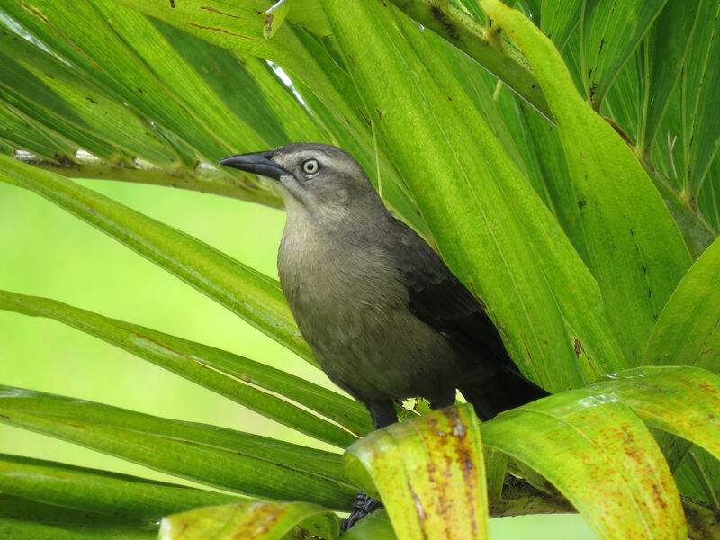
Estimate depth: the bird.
The bird sits about 66.7 cm away.

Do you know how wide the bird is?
8.1 cm

